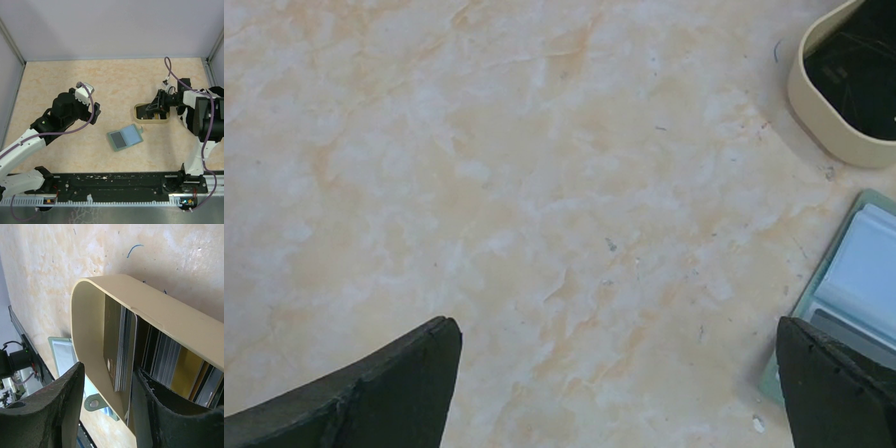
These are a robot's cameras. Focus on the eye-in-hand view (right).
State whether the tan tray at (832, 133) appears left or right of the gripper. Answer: Right.
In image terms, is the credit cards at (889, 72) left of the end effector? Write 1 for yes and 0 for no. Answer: 0
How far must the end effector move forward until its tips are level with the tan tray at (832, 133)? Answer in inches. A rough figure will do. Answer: 8 inches.
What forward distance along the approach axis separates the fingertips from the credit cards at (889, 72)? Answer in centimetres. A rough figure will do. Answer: 24 centimetres.
